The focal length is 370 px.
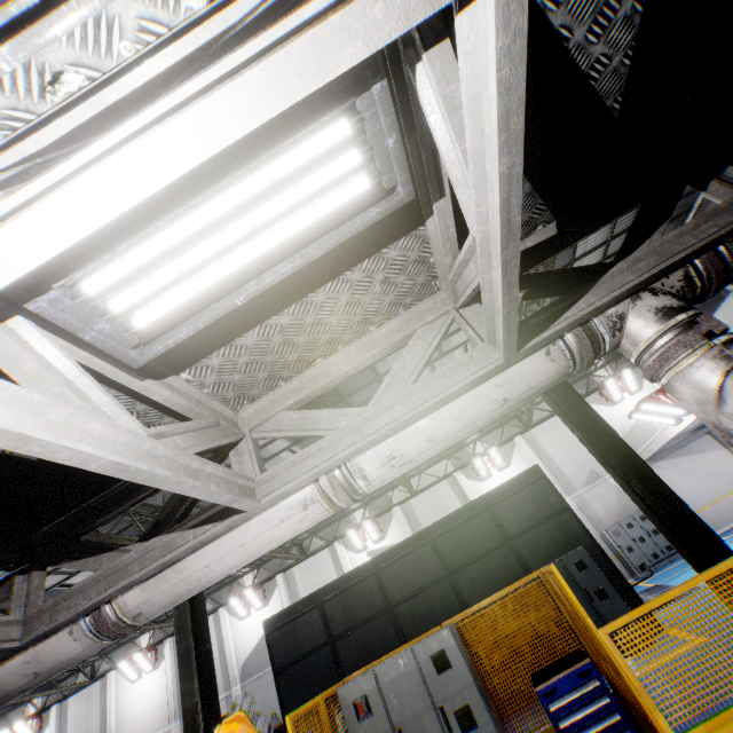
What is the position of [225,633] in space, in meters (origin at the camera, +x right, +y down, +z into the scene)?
(-8.10, 15.31, 20.98)

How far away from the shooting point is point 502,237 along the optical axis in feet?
5.10

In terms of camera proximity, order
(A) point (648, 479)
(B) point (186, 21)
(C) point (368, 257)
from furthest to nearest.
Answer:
(A) point (648, 479), (C) point (368, 257), (B) point (186, 21)

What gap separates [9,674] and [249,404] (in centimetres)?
261

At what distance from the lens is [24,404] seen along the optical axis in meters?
1.37

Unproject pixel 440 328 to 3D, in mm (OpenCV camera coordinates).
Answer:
(558, -290, 2768)

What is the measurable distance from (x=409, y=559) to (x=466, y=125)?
11997 millimetres

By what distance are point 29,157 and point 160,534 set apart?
241cm

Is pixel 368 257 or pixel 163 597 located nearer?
pixel 368 257

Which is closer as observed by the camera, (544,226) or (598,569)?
(544,226)

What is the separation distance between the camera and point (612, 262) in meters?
2.55

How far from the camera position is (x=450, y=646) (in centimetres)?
565

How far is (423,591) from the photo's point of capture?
1067 cm

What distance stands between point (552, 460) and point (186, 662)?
1904 cm

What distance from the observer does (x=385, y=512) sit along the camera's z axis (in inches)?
849

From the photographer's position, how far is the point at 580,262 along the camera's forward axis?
12688 mm

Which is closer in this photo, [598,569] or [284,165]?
[284,165]

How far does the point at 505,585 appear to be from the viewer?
33.2ft

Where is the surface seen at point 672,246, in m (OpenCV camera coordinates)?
(2.08, -0.81, 2.48)

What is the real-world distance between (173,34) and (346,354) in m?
2.02

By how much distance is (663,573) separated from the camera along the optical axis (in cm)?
1475

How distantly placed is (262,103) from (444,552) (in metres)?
12.1

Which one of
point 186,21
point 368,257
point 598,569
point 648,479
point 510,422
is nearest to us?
point 186,21
